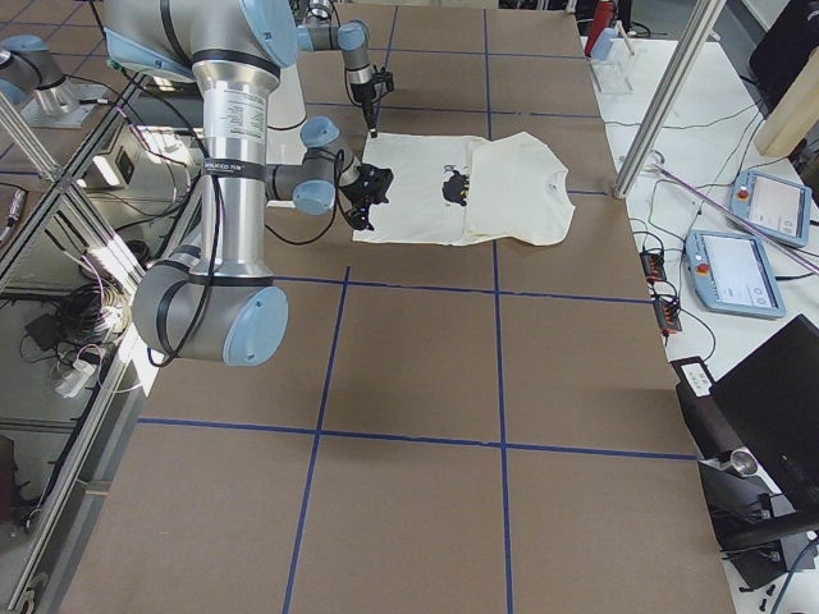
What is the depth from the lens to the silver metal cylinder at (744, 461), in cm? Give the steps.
Real span ≈ 6.5 cm
Edge pixels: (733, 450), (755, 472)
Span in pixels = sqrt((755 - 733)^2 + (472 - 450)^2) = 31 px
Focal length ≈ 470 px
Depth = focal length * real span / span in pixels = 470 * 6.5 / 31 = 98.5 cm
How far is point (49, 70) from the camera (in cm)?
160.0
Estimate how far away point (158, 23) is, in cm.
61.9
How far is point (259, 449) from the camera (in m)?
1.000
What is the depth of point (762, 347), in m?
0.857
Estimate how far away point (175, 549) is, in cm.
89.1
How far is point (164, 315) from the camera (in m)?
0.655
